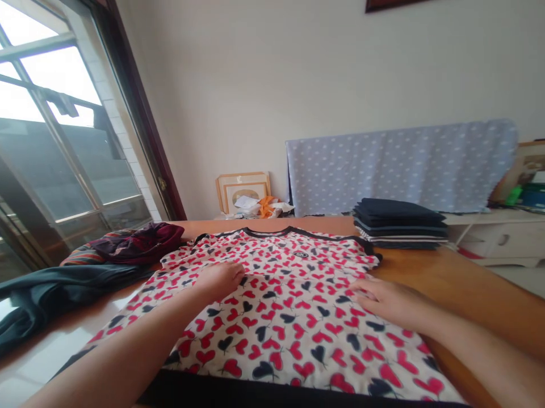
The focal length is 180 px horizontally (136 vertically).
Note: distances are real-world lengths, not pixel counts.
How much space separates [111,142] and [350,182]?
8.812ft

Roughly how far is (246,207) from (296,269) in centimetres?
107.4

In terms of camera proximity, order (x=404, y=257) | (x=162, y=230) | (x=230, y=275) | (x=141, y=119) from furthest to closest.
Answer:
(x=141, y=119) → (x=162, y=230) → (x=404, y=257) → (x=230, y=275)

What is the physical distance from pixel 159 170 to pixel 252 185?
74.6cm

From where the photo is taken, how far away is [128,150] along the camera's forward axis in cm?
124.8

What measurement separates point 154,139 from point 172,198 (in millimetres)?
591

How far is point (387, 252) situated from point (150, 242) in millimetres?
753

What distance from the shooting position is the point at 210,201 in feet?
5.465

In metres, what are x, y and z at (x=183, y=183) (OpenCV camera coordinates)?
(-0.826, -0.244, 1.575)

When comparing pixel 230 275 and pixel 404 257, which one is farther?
pixel 404 257

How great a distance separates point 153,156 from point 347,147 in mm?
1358

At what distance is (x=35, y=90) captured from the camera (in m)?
1.349

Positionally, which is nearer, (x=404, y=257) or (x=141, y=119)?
(x=404, y=257)

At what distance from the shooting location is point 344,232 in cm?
71.7

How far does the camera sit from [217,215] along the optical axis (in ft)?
5.591

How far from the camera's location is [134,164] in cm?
131.1

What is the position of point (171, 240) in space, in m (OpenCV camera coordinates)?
(-0.360, 0.172, 0.592)

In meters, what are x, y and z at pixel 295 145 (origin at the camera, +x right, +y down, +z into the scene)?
(0.142, -0.512, 1.253)

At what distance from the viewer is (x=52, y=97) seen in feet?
4.601

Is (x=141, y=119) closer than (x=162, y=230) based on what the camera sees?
No

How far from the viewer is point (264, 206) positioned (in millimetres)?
1430

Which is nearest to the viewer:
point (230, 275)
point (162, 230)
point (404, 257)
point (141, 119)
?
point (230, 275)

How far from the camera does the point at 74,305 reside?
0.350 metres
